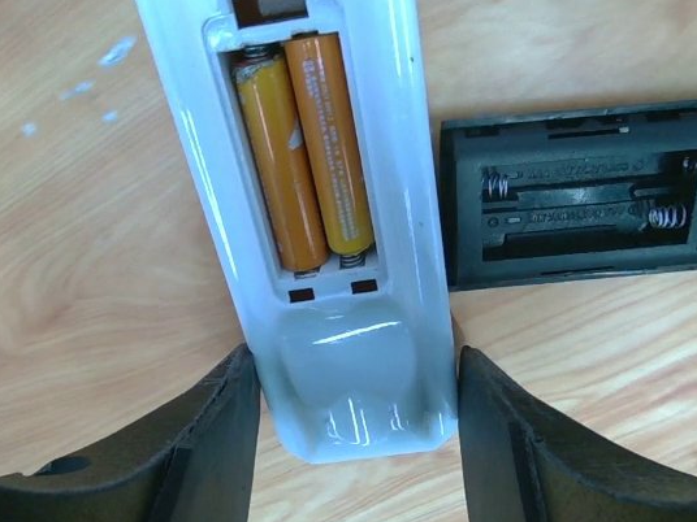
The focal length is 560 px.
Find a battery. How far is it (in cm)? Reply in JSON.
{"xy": [262, 81], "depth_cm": 10.3}
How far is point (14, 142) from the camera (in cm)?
12.2
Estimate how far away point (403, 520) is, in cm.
18.5
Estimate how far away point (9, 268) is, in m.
0.14
